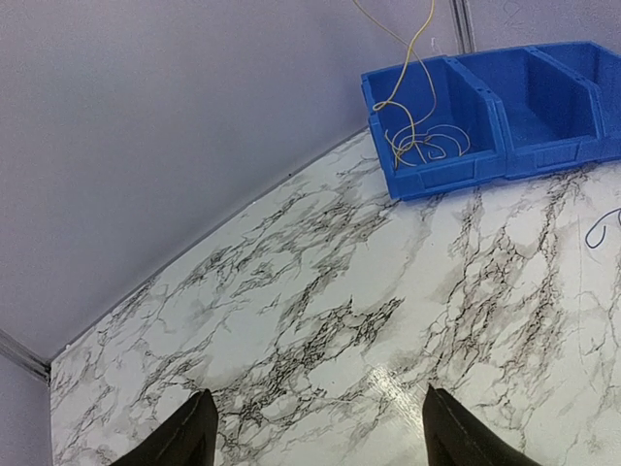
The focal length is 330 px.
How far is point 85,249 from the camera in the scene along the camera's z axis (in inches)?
17.80

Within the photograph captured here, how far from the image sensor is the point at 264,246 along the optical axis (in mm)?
464

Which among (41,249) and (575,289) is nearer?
(575,289)

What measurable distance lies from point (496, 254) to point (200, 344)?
363mm

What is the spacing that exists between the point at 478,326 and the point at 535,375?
0.239ft

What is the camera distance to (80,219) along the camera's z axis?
0.427 metres

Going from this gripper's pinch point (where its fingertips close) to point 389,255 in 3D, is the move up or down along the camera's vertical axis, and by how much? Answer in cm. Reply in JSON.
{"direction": "up", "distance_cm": 3.4}

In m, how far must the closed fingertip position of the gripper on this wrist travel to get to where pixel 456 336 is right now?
0.229

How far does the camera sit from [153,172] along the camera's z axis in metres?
0.464

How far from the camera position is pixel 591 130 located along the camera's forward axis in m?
0.306

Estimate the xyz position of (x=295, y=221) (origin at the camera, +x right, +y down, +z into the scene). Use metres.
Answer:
(-0.031, -0.026, 0.476)

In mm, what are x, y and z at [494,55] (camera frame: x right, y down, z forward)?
(299, -309, 437)

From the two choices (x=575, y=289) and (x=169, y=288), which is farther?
(x=169, y=288)

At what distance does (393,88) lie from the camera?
1.656 ft

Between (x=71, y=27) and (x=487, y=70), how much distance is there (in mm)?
647

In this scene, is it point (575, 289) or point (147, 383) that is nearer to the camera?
point (575, 289)

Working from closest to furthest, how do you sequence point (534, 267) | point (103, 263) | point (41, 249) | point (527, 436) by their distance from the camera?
1. point (527, 436)
2. point (534, 267)
3. point (41, 249)
4. point (103, 263)

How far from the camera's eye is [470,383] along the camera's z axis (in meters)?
0.243

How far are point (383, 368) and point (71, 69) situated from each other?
53.7cm

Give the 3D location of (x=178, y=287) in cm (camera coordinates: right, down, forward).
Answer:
(-21.2, 7.4, 46.8)

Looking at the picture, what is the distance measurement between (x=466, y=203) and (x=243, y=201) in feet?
1.206

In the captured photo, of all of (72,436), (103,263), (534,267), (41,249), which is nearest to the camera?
(534,267)

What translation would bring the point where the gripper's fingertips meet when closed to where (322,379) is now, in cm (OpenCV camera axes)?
(0.5, 8.1, 20.4)

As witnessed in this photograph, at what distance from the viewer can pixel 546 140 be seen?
15.89 inches

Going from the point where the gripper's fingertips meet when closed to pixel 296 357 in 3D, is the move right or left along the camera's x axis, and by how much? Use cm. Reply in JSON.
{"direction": "left", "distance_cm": 2.2}

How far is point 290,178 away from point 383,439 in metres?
0.440

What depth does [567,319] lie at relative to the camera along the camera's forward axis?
0.788 feet
